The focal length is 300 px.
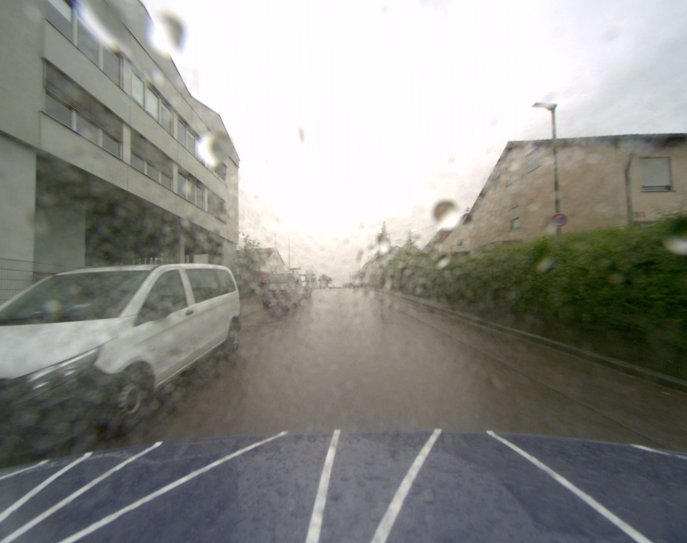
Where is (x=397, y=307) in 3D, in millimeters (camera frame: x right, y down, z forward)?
(2779, 1881, 15612)

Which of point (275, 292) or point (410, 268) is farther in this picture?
point (410, 268)

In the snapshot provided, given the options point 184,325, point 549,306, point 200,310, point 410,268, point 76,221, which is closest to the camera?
point 184,325

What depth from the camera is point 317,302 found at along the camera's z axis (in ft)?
60.1

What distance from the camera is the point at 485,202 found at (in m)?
20.9

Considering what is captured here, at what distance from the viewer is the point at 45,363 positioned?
2592mm

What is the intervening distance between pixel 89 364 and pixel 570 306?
9.76 m

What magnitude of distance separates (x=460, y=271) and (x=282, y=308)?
9552mm

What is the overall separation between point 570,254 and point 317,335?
703cm

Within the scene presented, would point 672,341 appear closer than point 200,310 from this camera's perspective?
No

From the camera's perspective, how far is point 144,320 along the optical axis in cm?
354

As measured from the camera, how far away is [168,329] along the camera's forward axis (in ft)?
12.9

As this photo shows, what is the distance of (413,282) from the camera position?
84.7 ft

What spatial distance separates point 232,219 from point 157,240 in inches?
263

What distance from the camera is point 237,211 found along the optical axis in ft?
96.6

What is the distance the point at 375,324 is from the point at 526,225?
11.7 metres

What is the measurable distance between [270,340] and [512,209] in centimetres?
1629

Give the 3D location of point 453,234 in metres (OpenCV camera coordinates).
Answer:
(16.04, -5.33, 44.36)

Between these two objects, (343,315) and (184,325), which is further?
(343,315)

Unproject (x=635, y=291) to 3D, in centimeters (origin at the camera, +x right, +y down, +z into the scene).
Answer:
(584, 41, 610)

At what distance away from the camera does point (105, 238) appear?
81.4ft

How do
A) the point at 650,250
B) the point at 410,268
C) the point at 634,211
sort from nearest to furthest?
the point at 650,250 < the point at 634,211 < the point at 410,268

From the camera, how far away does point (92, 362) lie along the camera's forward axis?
279cm
